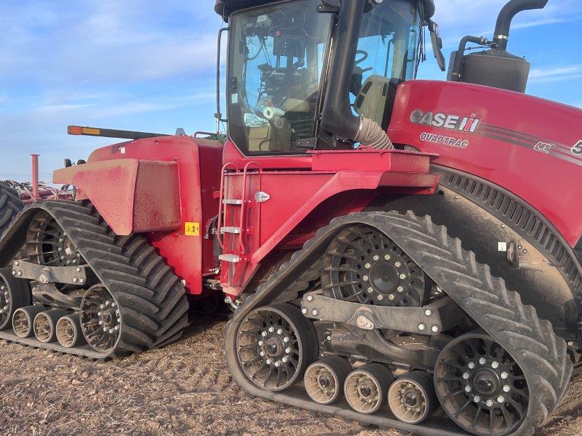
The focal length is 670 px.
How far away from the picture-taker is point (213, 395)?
4.72 meters

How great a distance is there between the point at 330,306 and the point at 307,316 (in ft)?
0.65

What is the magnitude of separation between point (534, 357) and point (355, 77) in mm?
2371

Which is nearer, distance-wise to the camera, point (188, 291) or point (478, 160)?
point (478, 160)

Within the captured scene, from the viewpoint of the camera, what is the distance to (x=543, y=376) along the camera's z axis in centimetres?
345

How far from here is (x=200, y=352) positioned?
5814 mm

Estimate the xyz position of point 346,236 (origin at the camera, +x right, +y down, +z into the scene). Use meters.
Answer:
(0.35, 0.11, 4.16)

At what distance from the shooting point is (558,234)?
384 cm

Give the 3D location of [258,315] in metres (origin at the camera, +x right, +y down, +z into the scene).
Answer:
(-0.22, 0.68, 4.72)

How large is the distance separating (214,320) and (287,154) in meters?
2.47

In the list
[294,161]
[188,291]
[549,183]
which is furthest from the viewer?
[188,291]

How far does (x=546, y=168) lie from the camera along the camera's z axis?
392 centimetres

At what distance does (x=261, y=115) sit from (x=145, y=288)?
5.55 feet

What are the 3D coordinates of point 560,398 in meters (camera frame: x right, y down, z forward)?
(1.44, 0.97, 3.56)

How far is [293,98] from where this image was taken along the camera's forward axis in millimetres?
5093

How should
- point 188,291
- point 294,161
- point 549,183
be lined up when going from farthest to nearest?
point 188,291
point 294,161
point 549,183

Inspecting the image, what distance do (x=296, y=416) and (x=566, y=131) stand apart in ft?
7.95

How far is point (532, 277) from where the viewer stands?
12.9 feet

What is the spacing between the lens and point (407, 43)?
515cm

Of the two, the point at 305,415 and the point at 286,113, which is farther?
the point at 286,113

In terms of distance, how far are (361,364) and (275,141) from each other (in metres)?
1.85

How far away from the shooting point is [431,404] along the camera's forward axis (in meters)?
3.90

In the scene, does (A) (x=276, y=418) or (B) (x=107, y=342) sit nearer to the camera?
(A) (x=276, y=418)
